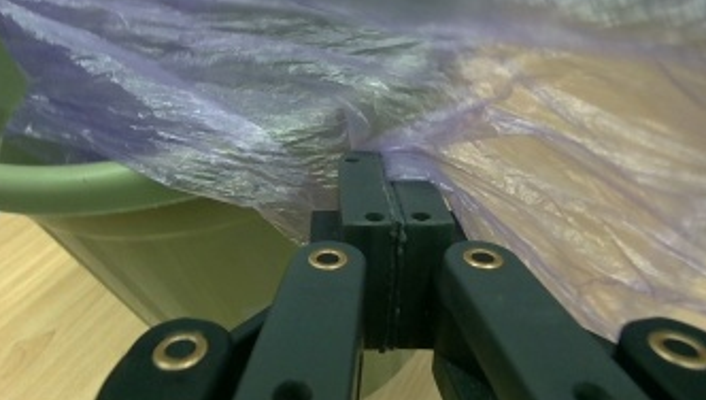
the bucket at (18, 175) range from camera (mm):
117
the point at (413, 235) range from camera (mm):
88
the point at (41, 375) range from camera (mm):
296
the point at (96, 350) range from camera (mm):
305
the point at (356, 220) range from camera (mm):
88
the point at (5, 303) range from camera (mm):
345
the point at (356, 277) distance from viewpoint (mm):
74
